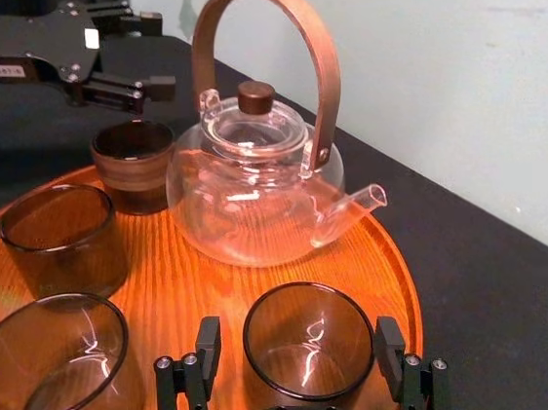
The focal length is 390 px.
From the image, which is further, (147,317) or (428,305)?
(428,305)

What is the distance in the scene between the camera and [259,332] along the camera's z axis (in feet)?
0.66

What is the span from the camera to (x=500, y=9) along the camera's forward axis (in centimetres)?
31.9

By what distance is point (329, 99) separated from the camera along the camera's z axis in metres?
0.23

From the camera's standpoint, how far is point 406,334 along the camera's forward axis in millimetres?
253

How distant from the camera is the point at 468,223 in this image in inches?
14.29

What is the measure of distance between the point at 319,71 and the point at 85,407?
0.648ft

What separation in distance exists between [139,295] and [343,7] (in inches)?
15.00

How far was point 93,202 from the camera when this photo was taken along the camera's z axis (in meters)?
0.28

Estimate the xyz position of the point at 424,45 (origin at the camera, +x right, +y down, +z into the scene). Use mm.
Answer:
(151, -161, 382)

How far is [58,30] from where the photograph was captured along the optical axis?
28.7cm

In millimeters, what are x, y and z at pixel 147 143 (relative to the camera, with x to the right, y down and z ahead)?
(-116, -56, 357)

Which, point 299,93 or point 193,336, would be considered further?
point 299,93

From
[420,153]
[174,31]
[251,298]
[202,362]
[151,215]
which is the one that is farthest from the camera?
[174,31]

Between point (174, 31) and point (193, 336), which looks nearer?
point (193, 336)

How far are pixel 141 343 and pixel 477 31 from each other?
14.69 inches

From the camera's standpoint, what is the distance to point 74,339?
0.733 ft

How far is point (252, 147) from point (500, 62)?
24.2 centimetres

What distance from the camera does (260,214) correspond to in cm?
26.6

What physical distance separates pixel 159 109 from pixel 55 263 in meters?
0.33

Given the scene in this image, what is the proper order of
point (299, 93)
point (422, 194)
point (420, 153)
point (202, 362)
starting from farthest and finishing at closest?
1. point (299, 93)
2. point (420, 153)
3. point (422, 194)
4. point (202, 362)

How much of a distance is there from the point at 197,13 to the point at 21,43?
0.48 m

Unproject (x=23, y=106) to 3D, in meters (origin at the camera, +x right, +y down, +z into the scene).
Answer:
(-0.321, -0.127, 0.501)
